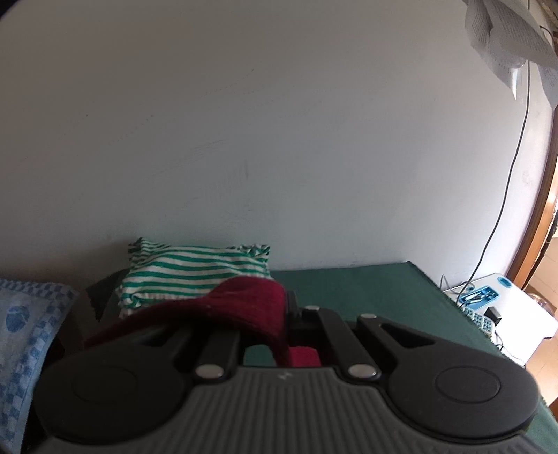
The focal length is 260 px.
The folded green-and-white striped garment at (x=195, y=272) and the red garment at (x=244, y=307) differ in depth, and the closer of them is the red garment.
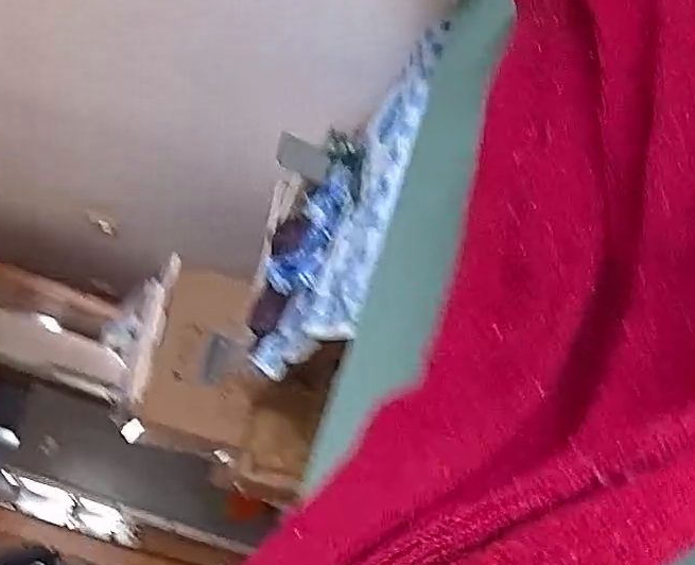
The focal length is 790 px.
Pixel (x=142, y=24) and pixel (x=50, y=90) differ in depth, and the closer of them is pixel (x=142, y=24).
